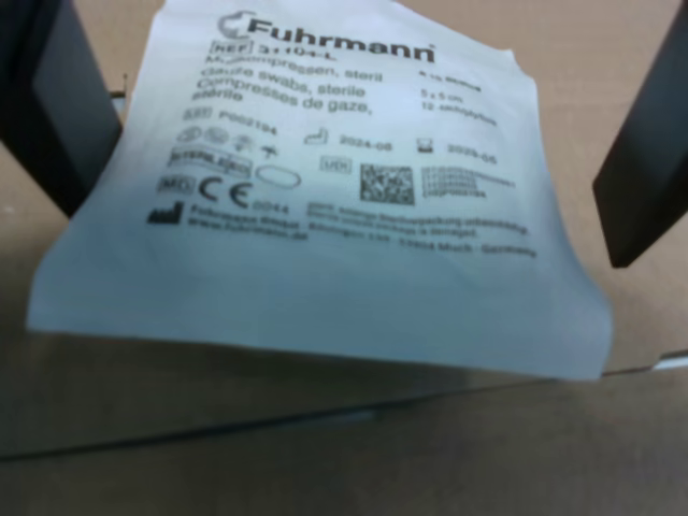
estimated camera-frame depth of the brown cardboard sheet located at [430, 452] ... 10.5 centimeters
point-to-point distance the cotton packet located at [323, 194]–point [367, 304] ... 2.0 centimeters
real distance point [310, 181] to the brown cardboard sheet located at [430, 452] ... 4.7 centimeters
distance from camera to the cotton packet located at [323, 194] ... 10.1 centimeters
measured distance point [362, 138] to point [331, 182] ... 1.2 centimeters
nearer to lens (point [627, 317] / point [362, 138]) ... point [362, 138]
